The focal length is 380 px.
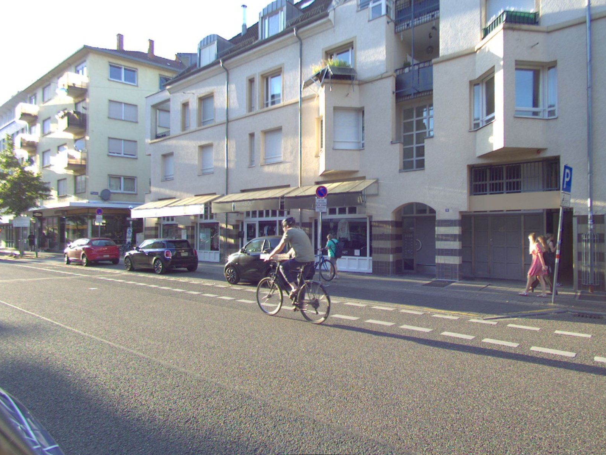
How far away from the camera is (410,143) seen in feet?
52.5

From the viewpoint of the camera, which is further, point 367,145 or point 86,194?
point 86,194

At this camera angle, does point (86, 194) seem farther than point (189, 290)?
Yes

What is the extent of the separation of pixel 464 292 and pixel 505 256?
3.73 metres

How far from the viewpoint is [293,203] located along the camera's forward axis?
50.3 feet

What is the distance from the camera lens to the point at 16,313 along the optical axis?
7.33 meters

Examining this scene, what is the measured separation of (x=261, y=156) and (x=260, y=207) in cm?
327

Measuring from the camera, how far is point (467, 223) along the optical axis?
44.5ft

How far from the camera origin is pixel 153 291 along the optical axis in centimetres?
1067

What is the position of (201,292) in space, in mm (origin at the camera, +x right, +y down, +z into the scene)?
(-2811, 1746, 10675)

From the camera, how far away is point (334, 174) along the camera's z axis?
51.4 ft

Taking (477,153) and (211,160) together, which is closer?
(477,153)

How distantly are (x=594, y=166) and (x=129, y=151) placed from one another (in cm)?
3309

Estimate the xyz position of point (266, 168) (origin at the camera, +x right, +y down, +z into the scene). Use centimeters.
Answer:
(-173, -276, 1829)

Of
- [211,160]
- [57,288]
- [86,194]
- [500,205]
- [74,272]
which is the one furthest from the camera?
[86,194]

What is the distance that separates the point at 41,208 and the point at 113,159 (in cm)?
730

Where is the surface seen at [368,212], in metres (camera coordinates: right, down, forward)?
(2.56, -0.58, 14.62)

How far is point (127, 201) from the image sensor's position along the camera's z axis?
33099 mm

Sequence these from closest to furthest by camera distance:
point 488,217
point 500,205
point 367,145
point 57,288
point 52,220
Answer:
1. point 57,288
2. point 500,205
3. point 488,217
4. point 367,145
5. point 52,220

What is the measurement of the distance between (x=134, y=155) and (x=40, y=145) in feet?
42.1

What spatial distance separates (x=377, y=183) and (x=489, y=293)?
19.5 ft

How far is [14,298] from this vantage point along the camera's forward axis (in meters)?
8.93

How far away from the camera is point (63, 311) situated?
7.49m
